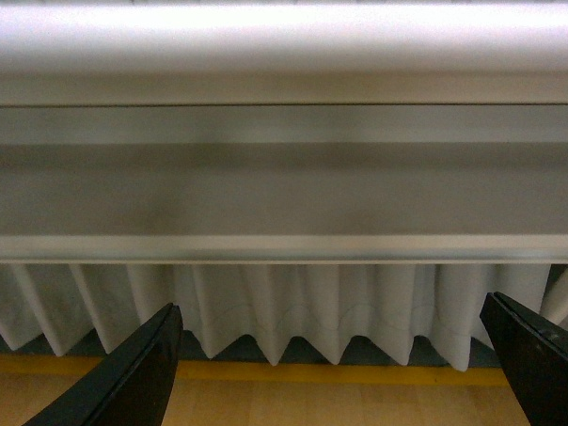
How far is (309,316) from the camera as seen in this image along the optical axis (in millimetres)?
781

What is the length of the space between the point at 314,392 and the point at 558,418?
75.7cm

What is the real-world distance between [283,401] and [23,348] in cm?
55.7

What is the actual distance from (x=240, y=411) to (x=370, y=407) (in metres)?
0.262

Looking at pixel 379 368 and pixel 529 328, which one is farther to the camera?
pixel 379 368

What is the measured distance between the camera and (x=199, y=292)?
2.565 feet

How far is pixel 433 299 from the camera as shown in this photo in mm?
785

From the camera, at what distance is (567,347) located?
0.074 meters

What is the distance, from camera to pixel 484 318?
98 millimetres

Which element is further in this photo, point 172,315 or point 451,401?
point 451,401

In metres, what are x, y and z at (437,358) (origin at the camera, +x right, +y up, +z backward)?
(0.320, -0.304, -0.767)

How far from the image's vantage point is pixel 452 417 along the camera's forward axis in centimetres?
71.5

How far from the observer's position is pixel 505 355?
9.0 cm

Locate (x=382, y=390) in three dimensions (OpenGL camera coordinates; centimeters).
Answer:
(20.1, -36.5, -75.4)

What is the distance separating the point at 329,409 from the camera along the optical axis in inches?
29.04

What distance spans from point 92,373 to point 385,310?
30.24 inches

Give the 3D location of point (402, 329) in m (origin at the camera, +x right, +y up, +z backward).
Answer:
(0.243, -0.239, -0.757)

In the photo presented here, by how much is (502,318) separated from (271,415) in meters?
0.749

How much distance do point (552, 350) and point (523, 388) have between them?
0.051ft

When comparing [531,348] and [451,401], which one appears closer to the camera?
[531,348]

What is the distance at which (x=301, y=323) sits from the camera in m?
0.779
